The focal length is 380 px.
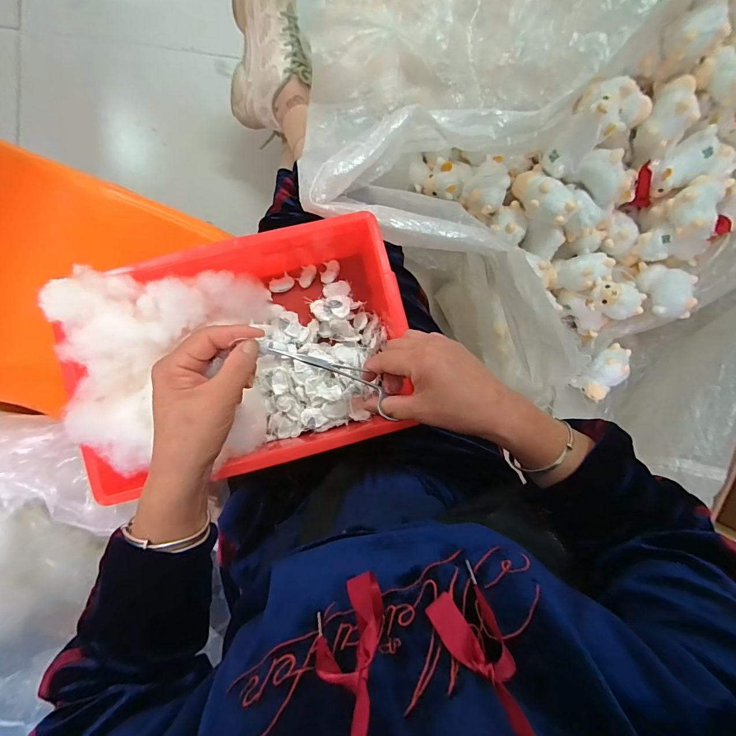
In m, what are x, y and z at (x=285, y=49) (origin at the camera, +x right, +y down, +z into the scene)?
(-0.130, -0.498, 0.589)

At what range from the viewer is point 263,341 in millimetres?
318

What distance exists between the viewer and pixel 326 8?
631mm

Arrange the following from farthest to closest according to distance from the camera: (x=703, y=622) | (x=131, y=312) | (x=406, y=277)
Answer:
(x=406, y=277)
(x=131, y=312)
(x=703, y=622)

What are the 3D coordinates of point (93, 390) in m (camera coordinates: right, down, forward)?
(-0.280, 0.023, 0.384)

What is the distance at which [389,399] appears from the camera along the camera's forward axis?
34.9 cm

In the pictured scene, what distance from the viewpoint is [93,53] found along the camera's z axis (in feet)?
2.57

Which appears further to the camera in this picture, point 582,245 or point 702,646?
point 582,245

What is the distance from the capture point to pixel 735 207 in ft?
2.22

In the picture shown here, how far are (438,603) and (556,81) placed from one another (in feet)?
2.19

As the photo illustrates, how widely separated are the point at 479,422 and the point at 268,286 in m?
0.32

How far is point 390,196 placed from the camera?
495 millimetres

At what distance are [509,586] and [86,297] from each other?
450 millimetres

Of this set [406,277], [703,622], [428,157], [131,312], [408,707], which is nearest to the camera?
[408,707]

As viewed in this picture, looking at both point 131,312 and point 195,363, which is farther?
point 131,312

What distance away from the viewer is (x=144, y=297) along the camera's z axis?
15.17 inches

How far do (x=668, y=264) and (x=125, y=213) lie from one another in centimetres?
93.2

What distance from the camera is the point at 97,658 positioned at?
0.955 feet

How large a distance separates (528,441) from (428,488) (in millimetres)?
144

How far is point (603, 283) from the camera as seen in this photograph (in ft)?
2.34

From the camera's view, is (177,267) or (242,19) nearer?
(177,267)

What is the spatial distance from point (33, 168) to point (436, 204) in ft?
1.61

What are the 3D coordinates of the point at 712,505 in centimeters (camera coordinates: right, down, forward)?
(52.7, 21.0, 57.5)
